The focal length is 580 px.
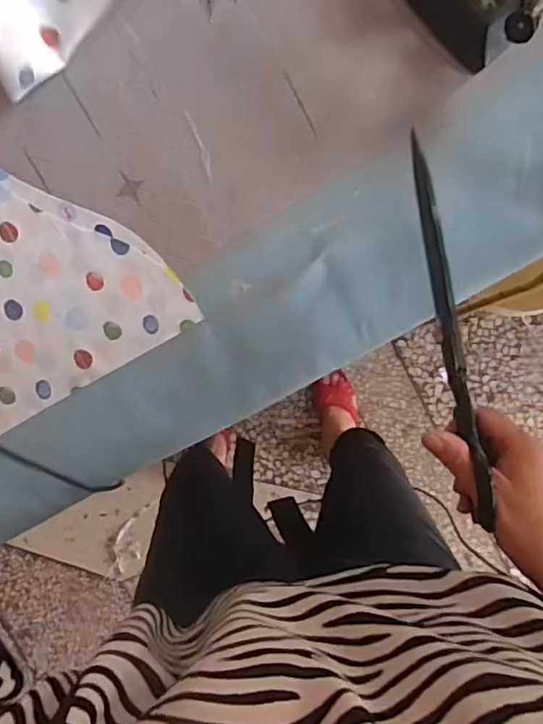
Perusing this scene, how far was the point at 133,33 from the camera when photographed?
1.655ft

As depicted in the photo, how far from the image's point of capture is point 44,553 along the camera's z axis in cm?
146.3

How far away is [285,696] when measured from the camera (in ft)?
0.891

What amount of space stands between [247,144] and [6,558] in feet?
4.368

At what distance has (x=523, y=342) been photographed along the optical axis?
4.575 ft

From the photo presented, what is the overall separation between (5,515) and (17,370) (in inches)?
5.38

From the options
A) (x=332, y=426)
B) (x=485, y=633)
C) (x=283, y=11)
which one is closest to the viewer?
(x=485, y=633)

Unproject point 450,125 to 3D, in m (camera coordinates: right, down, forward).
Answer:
(0.155, -0.206, 0.509)

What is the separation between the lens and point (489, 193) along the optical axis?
50.7 cm

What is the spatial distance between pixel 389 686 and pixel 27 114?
52.2 centimetres

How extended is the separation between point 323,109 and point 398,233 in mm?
129

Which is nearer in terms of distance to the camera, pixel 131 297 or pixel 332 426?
pixel 131 297

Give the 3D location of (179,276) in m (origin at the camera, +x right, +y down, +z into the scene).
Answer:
(-0.085, -0.079, 0.529)

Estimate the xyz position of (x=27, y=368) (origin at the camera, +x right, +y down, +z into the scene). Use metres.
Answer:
(-0.233, 0.006, 0.542)

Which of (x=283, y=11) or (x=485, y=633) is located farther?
(x=283, y=11)

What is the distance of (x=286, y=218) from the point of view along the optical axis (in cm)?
52.2

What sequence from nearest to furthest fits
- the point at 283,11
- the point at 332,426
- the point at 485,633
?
the point at 485,633
the point at 283,11
the point at 332,426

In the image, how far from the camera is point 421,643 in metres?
0.314

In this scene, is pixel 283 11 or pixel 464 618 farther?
pixel 283 11

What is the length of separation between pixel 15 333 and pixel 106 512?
0.992m

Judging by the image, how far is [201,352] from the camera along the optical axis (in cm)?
52.6

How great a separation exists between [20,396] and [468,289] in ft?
1.394

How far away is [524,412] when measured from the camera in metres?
1.409
